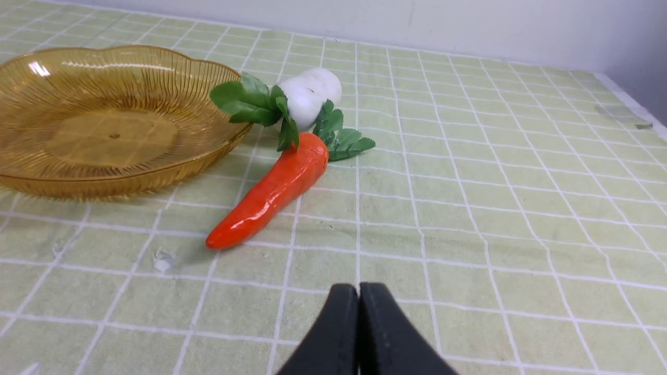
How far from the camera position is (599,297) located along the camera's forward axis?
13.20 inches

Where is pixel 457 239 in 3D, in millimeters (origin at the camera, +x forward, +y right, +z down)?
(369, 89, 34)

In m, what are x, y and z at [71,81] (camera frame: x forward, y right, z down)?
(0.458, -0.262, -0.111)

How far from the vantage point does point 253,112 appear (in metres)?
0.392

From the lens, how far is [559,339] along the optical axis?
0.983 ft

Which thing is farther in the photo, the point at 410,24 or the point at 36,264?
the point at 410,24

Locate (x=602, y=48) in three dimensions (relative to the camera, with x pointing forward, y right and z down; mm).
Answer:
(726, 396, -226)

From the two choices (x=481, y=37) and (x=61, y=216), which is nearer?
(x=61, y=216)

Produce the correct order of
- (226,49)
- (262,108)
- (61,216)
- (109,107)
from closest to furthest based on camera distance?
(61,216) → (262,108) → (109,107) → (226,49)

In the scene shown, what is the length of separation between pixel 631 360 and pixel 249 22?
64.6 cm

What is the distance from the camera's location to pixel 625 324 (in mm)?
317

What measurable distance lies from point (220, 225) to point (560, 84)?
569 mm

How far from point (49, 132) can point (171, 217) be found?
0.164 m

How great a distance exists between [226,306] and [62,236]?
127 mm

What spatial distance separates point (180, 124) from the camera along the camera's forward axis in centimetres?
45.5

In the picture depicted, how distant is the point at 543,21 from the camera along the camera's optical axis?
0.705m

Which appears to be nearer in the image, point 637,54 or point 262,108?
point 262,108

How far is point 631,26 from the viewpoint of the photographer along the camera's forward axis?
0.707 metres

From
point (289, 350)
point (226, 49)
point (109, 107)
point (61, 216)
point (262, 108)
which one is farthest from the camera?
point (226, 49)

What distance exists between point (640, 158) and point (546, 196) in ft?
0.548

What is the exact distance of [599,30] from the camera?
71.2 centimetres

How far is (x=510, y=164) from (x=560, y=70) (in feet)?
1.143

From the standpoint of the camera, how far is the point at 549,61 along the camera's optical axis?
29.13 inches
